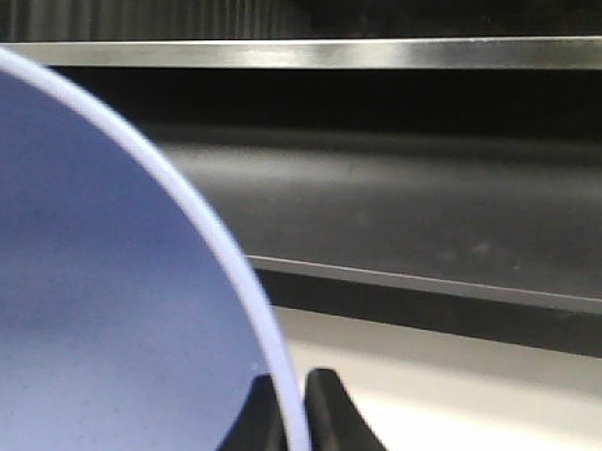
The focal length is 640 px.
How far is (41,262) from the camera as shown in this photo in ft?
0.47

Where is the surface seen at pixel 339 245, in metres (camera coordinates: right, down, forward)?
(0.021, 0.011, 0.355)

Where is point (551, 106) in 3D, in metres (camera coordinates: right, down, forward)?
(0.127, -0.060, 0.326)

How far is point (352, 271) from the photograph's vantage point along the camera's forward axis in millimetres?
345

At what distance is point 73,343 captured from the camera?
0.470 feet

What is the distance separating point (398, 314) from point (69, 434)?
21.7 centimetres

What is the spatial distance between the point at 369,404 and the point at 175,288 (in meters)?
0.28

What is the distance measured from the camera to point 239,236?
1.247 ft

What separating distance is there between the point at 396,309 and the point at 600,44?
15.4 cm

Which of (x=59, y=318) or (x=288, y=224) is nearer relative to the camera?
(x=59, y=318)

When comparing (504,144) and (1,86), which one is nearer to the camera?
(1,86)

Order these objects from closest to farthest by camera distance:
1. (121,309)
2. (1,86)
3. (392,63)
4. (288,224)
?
(1,86), (121,309), (392,63), (288,224)

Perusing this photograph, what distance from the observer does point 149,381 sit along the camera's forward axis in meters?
0.14

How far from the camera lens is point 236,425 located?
0.09 metres

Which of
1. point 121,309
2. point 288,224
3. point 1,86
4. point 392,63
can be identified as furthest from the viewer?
point 288,224

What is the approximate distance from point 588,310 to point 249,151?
0.21m

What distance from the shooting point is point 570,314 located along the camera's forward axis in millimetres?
304

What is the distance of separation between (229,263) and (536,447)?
314 millimetres

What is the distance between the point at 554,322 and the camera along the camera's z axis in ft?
1.00

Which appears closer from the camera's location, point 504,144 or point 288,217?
point 504,144

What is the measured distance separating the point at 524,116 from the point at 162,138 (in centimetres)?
22.0

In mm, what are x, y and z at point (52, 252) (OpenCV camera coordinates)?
(-55, 6, 141)

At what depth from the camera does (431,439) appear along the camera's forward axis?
0.37m
